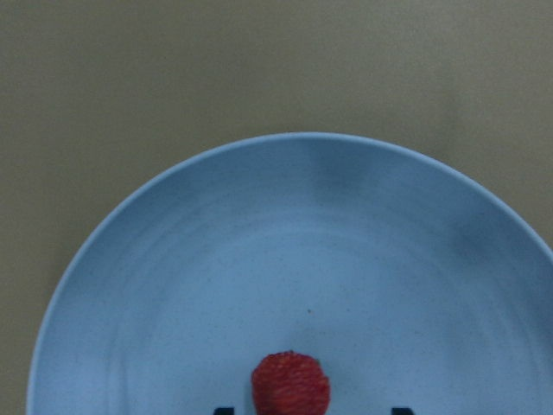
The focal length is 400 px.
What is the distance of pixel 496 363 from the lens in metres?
0.167

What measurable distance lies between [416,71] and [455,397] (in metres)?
0.144

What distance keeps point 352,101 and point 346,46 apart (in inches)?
1.04

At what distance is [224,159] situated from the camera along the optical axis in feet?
0.531

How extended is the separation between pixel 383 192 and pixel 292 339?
0.250 feet

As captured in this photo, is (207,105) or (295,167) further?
(207,105)

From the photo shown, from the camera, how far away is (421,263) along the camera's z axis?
0.568ft

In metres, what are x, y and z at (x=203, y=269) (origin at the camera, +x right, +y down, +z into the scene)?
(-0.034, 0.029, 0.181)

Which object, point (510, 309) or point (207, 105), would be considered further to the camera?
point (207, 105)

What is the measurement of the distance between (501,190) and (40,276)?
0.218 m

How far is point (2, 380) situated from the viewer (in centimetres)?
19.1

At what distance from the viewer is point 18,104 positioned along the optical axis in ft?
0.656

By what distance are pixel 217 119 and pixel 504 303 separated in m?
0.149

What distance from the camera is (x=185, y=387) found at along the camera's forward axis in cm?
18.1

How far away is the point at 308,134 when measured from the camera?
15.7cm

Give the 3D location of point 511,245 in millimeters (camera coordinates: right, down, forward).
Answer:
(91, 15, 154)

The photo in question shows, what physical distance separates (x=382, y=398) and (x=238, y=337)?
0.222 ft

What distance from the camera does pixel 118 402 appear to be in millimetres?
178

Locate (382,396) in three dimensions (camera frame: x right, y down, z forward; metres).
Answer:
(0.045, 0.083, 0.173)

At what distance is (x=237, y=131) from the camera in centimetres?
18.9
